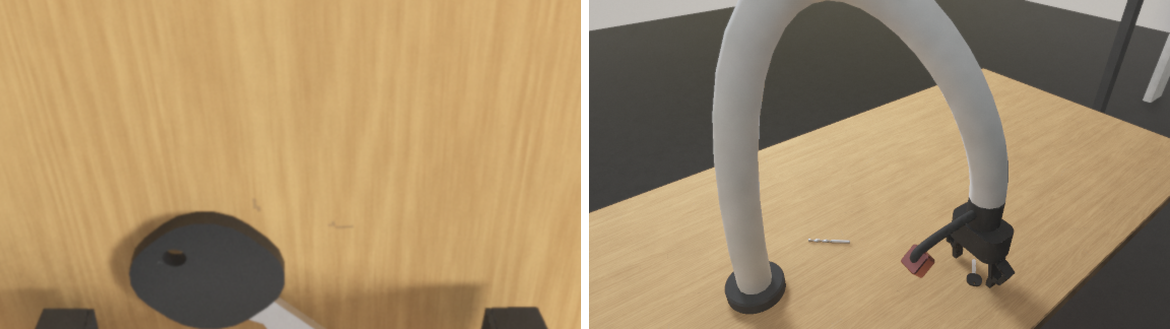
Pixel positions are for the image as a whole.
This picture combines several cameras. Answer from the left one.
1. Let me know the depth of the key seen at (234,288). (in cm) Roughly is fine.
14
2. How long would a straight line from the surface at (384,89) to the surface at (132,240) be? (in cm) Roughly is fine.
5
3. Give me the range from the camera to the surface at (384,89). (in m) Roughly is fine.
0.12
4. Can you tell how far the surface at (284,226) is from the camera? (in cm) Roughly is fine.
14
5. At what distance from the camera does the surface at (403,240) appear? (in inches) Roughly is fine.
6
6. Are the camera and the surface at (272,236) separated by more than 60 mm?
yep
